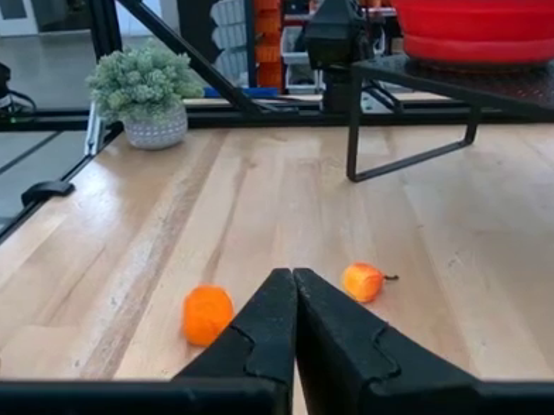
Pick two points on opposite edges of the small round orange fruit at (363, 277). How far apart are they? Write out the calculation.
True span ≈ 2.8 cm
Edges: (350, 265), (377, 291)
Span in the image = √((377 − 350)² + (291 − 265)²) = 37 px
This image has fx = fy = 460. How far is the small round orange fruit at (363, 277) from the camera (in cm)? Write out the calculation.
Depth = focal length × true span ÷ span in the image = 460 × 2.8 ÷ 37 = 34.8 cm
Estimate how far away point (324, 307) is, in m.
0.083
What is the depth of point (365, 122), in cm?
71.3
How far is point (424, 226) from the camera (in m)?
0.446
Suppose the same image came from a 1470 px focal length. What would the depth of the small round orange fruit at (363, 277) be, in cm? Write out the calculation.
Depth = focal length × true span ÷ span in the image = 1470 × 2.8 ÷ 37 = 111.2 cm
